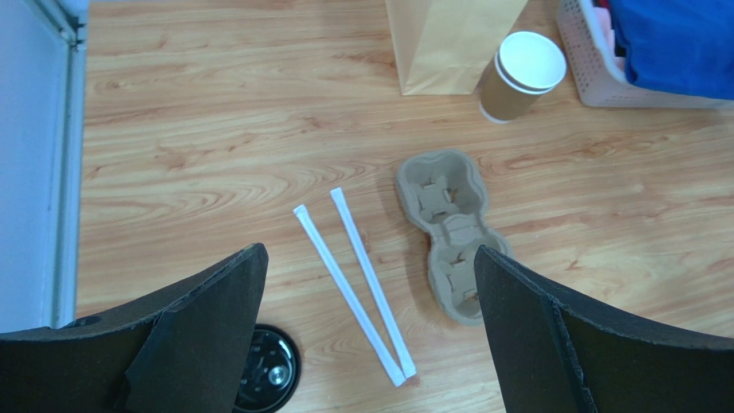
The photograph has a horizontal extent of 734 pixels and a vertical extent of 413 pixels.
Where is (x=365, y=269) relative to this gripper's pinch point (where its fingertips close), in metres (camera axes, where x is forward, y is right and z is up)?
(0.305, -0.007, -0.053)

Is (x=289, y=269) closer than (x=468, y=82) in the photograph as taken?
Yes

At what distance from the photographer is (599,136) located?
0.576m

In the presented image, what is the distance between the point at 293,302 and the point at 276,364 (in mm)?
72

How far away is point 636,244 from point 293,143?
1.634 feet

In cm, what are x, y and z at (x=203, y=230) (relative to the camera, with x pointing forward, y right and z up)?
(44.5, -20.3, -2.5)

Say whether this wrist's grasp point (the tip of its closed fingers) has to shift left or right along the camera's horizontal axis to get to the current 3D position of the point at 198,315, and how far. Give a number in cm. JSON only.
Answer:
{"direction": "left", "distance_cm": 4.2}

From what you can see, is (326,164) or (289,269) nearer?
(289,269)

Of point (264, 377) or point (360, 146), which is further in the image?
point (360, 146)

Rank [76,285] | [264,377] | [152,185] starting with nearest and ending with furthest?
[264,377]
[76,285]
[152,185]

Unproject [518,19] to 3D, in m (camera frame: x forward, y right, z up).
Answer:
(0.639, 0.254, 0.330)

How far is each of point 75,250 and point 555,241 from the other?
1.952 feet

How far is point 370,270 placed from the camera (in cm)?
45.5

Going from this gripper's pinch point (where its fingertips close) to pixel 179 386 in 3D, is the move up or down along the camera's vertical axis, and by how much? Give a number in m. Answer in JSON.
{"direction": "down", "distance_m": 0.021}

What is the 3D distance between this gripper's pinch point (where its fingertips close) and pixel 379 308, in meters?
0.308

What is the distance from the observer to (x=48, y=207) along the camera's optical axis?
0.447 m

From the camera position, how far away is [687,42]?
48.0cm

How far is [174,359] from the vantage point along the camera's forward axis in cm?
8.1

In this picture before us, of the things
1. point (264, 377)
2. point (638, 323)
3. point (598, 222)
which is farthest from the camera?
point (598, 222)

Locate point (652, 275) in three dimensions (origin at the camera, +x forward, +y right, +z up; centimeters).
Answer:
(50.6, 38.6, -9.0)

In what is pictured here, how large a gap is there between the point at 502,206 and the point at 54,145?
597 mm

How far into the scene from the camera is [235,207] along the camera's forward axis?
1.512 feet

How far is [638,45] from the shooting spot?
0.471 metres

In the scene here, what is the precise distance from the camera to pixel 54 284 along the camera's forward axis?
423mm

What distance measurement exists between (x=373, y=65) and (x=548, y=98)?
282mm

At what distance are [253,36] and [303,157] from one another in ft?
0.708

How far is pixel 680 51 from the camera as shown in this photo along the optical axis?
1.563 ft
